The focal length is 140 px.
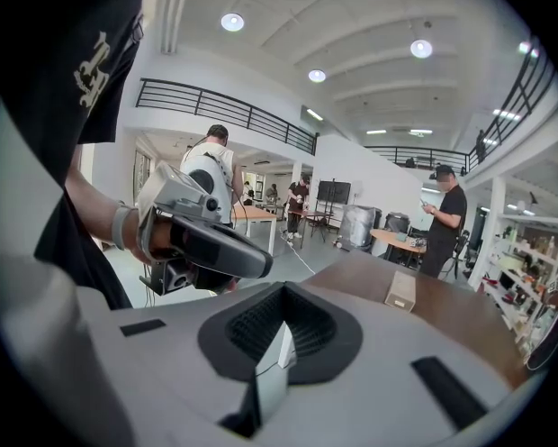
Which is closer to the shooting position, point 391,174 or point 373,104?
point 391,174

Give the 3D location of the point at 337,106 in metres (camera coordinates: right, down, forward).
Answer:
(2.821, -5.713, 5.036)

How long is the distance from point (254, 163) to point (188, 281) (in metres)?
6.913

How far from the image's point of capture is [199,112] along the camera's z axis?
256.9cm

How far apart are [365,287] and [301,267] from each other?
5.338ft

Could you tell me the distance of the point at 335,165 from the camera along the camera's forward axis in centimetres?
448.2

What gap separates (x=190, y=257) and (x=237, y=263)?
0.049 metres

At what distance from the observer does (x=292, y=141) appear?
4.563m

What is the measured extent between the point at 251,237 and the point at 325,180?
3.527m

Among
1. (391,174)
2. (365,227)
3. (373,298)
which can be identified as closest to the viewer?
(373,298)

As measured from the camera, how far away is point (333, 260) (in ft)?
7.976

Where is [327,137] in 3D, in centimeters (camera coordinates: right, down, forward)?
(189.9, -340.9, 463.2)

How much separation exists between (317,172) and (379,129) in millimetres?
5046

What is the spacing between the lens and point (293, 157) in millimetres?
4665

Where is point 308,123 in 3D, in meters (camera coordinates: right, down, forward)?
(1.438, -4.963, 5.734)

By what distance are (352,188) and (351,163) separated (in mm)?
897

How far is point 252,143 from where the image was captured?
3.575 m

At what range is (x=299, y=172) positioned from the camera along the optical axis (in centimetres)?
497.7

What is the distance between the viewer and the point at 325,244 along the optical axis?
3.224 metres

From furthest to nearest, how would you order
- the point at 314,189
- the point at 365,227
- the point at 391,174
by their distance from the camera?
the point at 314,189 > the point at 391,174 > the point at 365,227

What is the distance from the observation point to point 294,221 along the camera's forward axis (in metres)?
3.607

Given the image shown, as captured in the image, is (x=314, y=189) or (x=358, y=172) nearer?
(x=358, y=172)

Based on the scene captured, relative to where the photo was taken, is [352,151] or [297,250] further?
[352,151]
